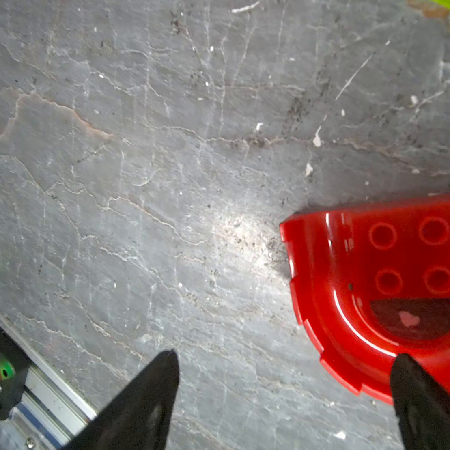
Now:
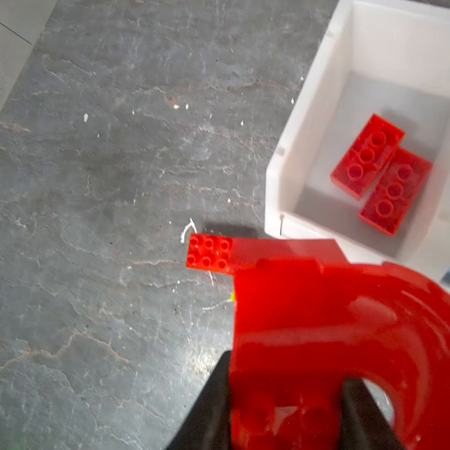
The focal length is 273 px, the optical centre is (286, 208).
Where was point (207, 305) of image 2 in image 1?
[243, 1]
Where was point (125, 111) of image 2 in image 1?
out of view
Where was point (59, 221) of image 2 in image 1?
out of view
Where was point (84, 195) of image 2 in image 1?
out of view
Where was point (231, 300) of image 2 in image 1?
out of view
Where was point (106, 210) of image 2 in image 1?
out of view
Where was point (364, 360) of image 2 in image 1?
moved
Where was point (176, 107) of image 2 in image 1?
out of view
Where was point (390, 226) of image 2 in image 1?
out of view
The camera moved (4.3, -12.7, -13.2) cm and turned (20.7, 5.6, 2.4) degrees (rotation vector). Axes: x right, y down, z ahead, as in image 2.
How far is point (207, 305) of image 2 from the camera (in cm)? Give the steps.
Match in image 1: (243, 1)
Lens distortion: small, but non-square pixels can throw off triangulation
Depth by eye ~ 27.2 cm
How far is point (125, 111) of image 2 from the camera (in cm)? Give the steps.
Match in image 1: out of view, so can't triangulate
Depth by eye ~ 33.2 cm
